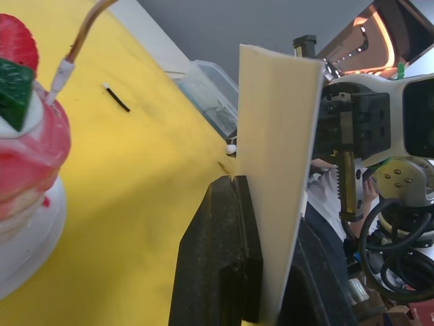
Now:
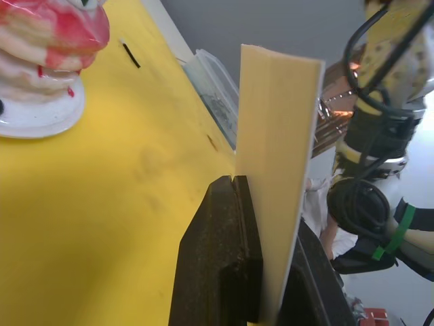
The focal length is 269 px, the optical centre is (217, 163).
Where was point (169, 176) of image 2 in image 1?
hidden
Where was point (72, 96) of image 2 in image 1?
[48, 205]
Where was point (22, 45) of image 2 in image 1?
out of view
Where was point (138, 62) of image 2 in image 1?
[127, 105]
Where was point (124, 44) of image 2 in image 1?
[108, 89]
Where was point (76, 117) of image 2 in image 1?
[58, 231]
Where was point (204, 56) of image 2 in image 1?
[200, 65]
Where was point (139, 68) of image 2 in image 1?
[129, 112]
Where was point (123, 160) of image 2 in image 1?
[124, 257]
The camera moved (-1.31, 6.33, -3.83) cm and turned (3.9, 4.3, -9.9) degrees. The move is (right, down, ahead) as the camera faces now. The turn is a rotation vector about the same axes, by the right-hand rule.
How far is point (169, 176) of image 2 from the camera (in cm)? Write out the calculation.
Same point in image 1: hidden, so can't triangulate
Depth ≈ 24.5 cm
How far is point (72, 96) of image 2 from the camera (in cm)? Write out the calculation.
Same point in image 1: (48, 205)
Lens distortion: small
Without the rotation = (48, 205) rotated by (-3.9, -4.3, 9.9) degrees = (10, 193)
Disparity in y = 193 - 96 = 97 px
Pixels from centre = 193 - 163 = 30 px
Depth = (focal length × move down - pixels from centre × move ahead) / disparity = (269 × 6.33 - 30 × (-3.83)) / 97 = (1702.77 - (-114.9)) / 97 = 1817.67 / 97 = 18.7 cm
